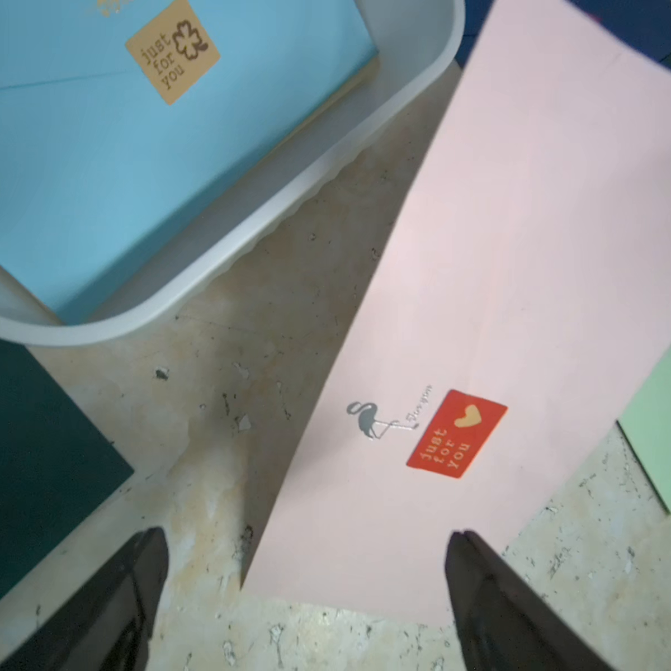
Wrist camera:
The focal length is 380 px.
- sideways move needed to align with the light blue envelope at (0, 99)?
- 12 cm to the left, more or less.
- What's the distance to the pink envelope at (596, 187) from the camera position?
- Depth: 11 cm.
- If the gripper were to line up with the pink envelope at (596, 187), would it shift left or right?
- Easy: right.
- in gripper frame, up/down to the pink envelope at (596, 187)?
- Estimate: 8 cm up.
- How far forward is the light blue envelope at (0, 99), measured from the fingertips along where the gripper points?
- 10 cm from the fingertips.
